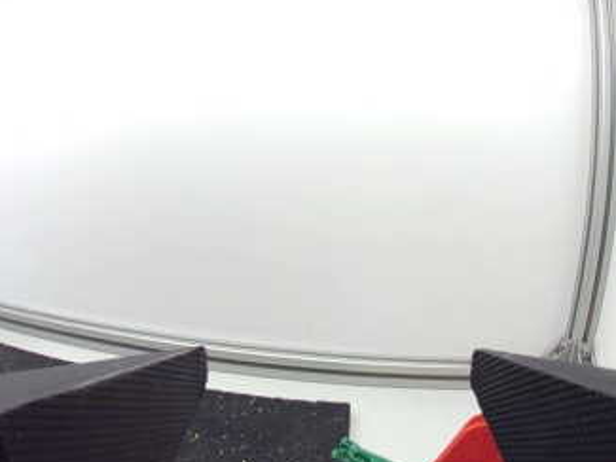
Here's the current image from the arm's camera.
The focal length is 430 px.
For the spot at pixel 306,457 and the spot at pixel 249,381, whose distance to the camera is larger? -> the spot at pixel 249,381
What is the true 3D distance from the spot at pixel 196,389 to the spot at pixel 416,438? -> 18.0 inches
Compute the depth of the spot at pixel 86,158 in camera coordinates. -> 26.4 inches
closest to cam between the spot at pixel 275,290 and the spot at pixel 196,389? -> the spot at pixel 196,389
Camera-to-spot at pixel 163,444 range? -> 3.4 inches
